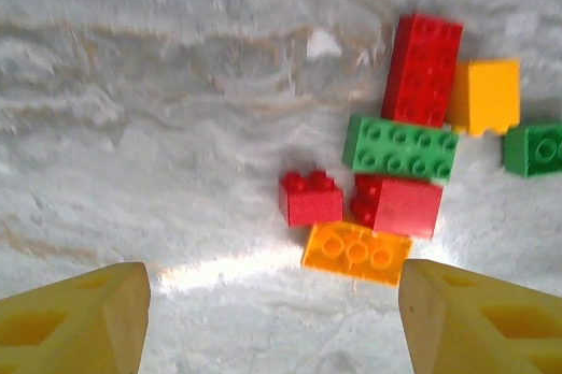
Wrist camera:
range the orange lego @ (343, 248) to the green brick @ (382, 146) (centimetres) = 6.6
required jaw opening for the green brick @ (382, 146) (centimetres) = 3.0
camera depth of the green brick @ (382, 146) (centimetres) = 24.8
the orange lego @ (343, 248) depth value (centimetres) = 25.5
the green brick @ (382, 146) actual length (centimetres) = 6.5
